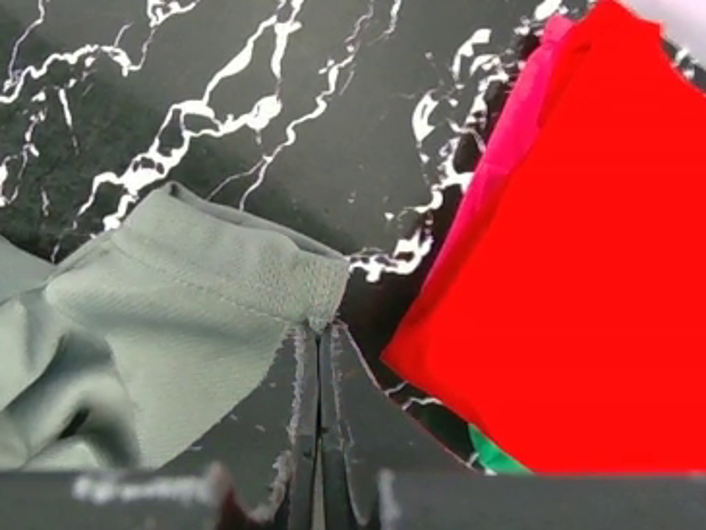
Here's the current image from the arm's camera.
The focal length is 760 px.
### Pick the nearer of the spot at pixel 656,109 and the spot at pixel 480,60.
The spot at pixel 656,109.

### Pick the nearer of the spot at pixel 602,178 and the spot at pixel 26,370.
The spot at pixel 26,370.

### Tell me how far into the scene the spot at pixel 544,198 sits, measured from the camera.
36.0 centimeters.

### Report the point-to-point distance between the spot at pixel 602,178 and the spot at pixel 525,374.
10.0 centimeters.

